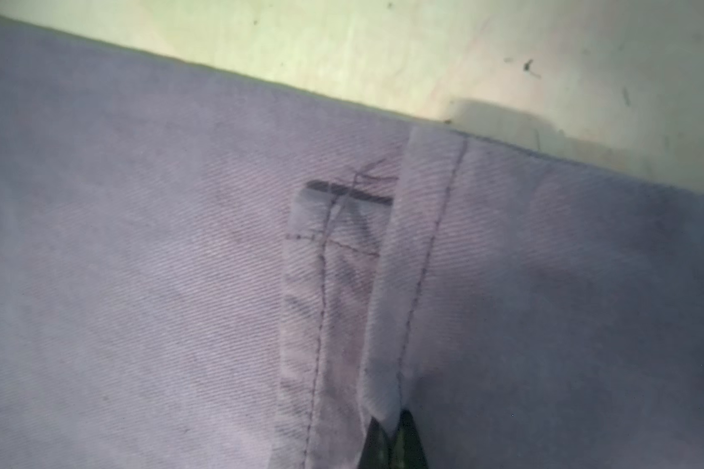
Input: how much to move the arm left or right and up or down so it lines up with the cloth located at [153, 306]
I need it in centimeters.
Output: left 8.4; up 2.8
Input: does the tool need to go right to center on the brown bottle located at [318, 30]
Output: No brown bottle visible
